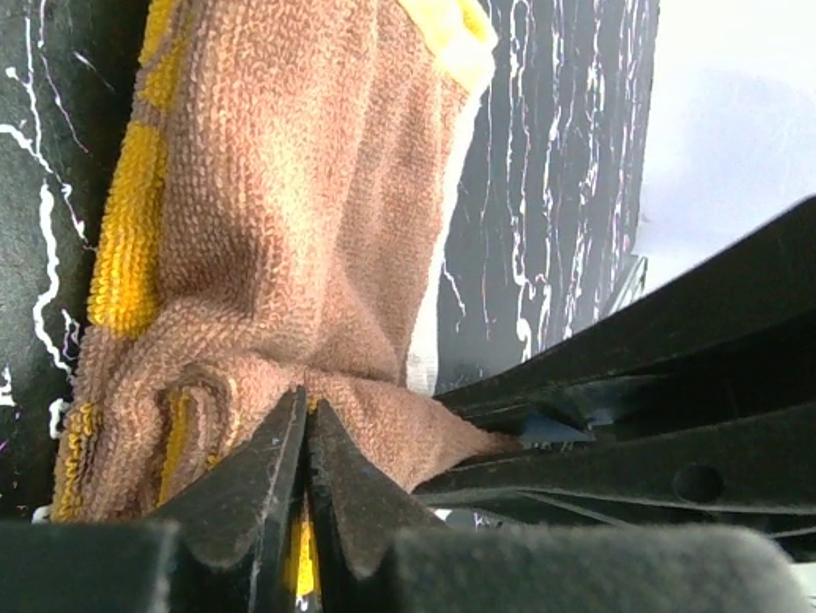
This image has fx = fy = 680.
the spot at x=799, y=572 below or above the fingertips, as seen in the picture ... below
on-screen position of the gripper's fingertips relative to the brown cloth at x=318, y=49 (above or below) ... below
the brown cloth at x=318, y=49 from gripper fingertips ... 3 inches
